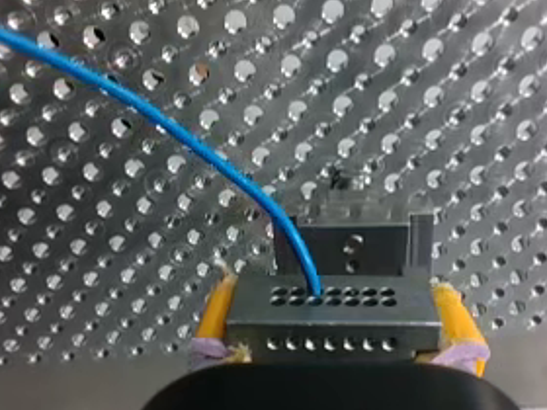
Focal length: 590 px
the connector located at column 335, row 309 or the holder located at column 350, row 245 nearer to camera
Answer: connector
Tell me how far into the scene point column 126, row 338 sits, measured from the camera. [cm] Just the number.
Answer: 33.7
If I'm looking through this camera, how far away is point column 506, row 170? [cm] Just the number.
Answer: 26.5
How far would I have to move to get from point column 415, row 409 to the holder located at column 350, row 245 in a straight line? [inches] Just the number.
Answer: 2.7
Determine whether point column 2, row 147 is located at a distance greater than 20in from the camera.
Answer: no
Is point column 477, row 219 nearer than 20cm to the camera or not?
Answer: no
